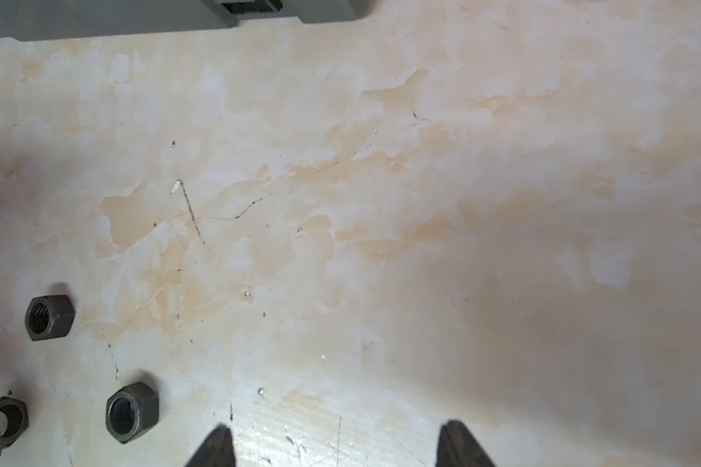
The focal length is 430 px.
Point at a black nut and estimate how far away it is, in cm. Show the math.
Location: (131, 410)
Opposite edges: (118, 391), (145, 431)
Apparent span = sqrt((145 - 118)^2 + (431 - 391)^2) = 48 px
Physical span: about 2.1 cm
Depth = focal length * physical span / apparent span = 430 * 2.1 / 48 = 18.8 cm
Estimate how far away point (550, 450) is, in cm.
14.9
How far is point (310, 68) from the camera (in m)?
0.20
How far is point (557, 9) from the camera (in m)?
0.17
